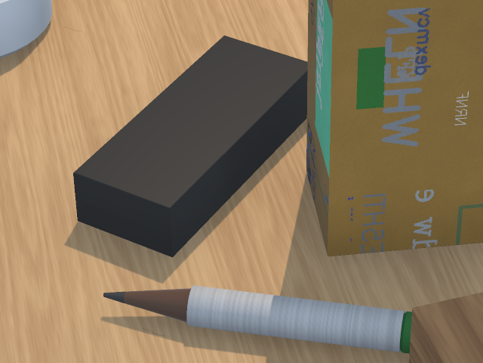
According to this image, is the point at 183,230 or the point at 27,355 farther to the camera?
the point at 183,230

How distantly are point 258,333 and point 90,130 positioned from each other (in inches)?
6.02

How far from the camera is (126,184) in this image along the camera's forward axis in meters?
0.677

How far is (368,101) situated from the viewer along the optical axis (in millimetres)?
635

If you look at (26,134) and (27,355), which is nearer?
(27,355)

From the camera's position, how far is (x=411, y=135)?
64.7cm

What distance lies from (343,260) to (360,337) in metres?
0.055

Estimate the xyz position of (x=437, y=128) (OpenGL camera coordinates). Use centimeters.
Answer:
(7.3, 2.0, -64.7)

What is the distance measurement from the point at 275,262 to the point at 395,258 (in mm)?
47

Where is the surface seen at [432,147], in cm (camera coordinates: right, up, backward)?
(7.2, 1.3, -65.2)

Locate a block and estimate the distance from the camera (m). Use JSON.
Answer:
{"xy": [193, 146], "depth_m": 0.697}

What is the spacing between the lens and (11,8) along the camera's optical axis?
779 millimetres

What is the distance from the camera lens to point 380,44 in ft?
2.036

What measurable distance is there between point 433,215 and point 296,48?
153 mm

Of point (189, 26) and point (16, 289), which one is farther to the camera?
point (189, 26)

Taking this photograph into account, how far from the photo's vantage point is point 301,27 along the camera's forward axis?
2.663 ft

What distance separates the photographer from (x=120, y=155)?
69.2 cm

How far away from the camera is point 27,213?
2.309 ft
